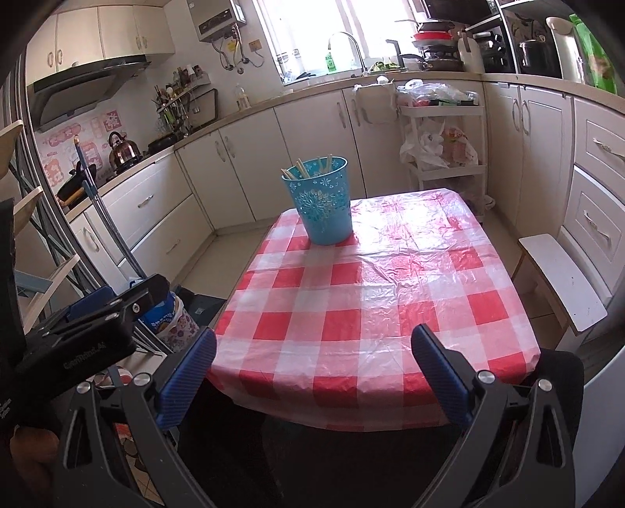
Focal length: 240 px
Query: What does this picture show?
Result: A gripper reaches toward a table with a red and white checked cover and a blue container on it, in a kitchen with white cabinets.
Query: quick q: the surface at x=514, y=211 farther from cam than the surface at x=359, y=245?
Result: yes
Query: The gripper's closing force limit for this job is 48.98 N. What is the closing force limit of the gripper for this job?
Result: The closing force limit is 48.98 N.
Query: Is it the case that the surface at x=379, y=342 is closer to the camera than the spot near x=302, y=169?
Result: yes
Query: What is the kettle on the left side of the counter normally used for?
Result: It is normally used for boiling water.
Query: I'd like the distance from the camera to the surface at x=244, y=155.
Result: Roughly 1271 millimeters.
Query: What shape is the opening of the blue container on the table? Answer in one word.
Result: Round
